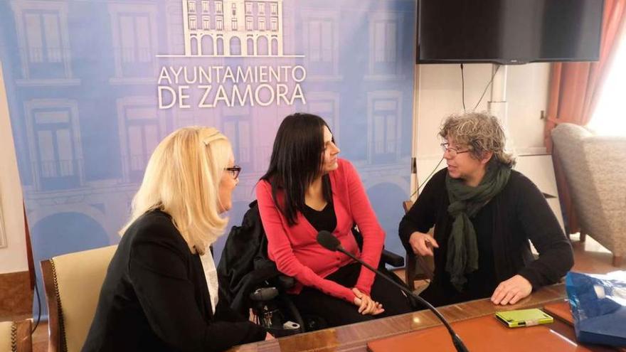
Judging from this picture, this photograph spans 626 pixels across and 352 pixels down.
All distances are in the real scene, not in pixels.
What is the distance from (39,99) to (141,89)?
1.53 feet

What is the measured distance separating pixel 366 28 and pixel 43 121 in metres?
1.78

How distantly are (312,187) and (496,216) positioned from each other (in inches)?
27.7

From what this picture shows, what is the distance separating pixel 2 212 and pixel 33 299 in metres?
0.48

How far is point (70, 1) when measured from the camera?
237 cm

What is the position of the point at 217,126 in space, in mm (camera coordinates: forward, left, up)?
(2742, 518, 266)

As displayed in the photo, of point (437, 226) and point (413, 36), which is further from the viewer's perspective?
point (413, 36)

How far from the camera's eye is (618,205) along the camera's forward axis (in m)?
3.22

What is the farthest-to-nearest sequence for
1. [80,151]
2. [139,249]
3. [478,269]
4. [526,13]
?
[526,13], [80,151], [478,269], [139,249]

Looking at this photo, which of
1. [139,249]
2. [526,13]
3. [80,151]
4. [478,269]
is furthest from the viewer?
[526,13]

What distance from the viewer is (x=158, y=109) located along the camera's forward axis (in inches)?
103

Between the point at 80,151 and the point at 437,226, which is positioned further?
the point at 80,151

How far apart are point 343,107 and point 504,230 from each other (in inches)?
54.6

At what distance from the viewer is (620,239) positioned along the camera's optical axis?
3.24 metres

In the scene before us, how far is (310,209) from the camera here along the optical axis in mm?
2002

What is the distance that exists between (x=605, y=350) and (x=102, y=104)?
2309 mm

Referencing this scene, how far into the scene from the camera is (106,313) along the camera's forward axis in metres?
1.21

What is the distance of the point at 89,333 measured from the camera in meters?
1.25

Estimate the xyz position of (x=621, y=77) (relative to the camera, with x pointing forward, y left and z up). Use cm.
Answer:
(358, -218, 70)

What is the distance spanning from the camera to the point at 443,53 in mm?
2943

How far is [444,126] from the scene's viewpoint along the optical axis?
1974 mm

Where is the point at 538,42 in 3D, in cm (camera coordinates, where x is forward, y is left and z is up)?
(300, -134, 79)

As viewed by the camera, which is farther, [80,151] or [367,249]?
[80,151]
